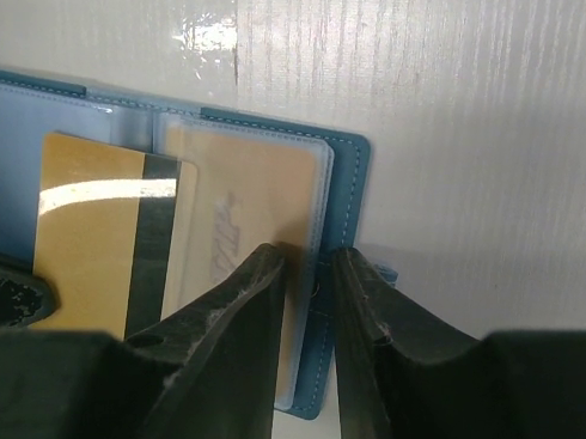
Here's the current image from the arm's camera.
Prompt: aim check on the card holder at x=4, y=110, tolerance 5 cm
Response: Nope.

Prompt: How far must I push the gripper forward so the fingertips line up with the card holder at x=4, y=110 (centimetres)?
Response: Around 5 cm.

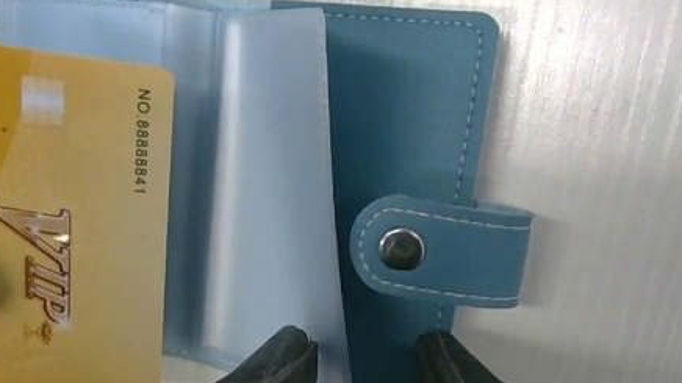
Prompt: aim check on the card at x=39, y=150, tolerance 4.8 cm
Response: Nope.

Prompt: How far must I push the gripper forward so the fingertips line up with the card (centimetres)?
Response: Around 2 cm.

